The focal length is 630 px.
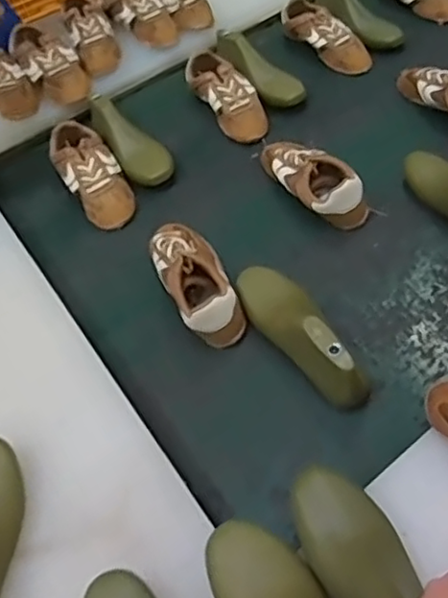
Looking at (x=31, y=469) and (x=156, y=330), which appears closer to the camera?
(x=31, y=469)

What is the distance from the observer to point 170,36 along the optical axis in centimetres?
115.8

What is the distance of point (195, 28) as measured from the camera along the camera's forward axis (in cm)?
119.0

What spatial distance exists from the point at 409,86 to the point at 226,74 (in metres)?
0.32

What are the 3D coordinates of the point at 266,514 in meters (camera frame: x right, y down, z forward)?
(0.049, 0.220, 0.693)

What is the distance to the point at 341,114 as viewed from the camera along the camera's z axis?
105.8cm

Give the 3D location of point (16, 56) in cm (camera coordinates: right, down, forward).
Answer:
(-36.9, -44.5, 117.8)

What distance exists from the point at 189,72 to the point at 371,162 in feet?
1.26

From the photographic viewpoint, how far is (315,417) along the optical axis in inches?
29.38

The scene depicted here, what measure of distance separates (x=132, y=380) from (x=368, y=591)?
39.6cm

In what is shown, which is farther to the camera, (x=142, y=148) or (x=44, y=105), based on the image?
(x=44, y=105)

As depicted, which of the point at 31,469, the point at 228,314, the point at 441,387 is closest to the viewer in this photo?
the point at 441,387

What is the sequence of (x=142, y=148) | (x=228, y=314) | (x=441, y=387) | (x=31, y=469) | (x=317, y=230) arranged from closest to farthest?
(x=441, y=387)
(x=31, y=469)
(x=228, y=314)
(x=317, y=230)
(x=142, y=148)

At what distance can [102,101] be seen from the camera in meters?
1.07

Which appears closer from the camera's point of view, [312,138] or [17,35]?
[312,138]

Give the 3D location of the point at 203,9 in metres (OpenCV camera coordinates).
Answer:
(-0.040, -0.565, 1.193)

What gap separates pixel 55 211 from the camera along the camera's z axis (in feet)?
3.43

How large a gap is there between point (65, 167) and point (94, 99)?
13.9 cm

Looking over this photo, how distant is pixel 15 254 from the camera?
96.2 centimetres

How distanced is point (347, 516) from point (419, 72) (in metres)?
0.74

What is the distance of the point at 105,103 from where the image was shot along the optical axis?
1063 millimetres

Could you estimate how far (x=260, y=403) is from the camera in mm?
774

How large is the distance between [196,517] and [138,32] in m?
0.92
